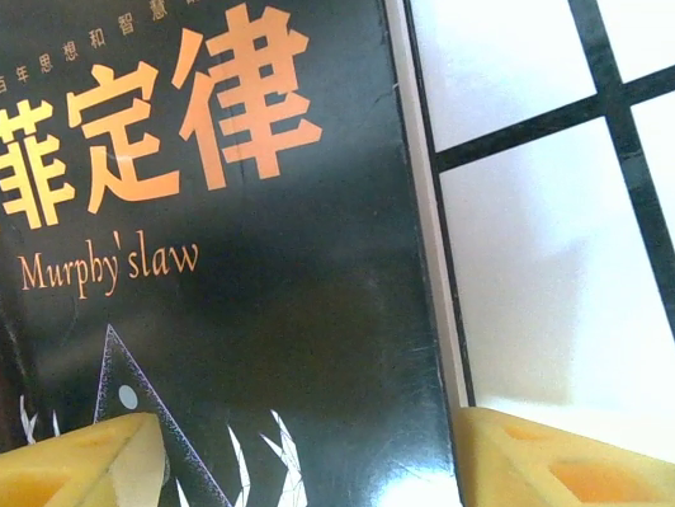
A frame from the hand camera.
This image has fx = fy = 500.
Is the black-covered book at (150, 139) on the gripper's right or left side?
=> left
How far is the black-covered book in front of your fingers, counting only the gripper's forward direction in inches? Just the number.
=> 1.7
Need the vertical delta between the gripper's pointing axis and the black-covered book in tool coordinates. I need it in inches.
=> up 1.8
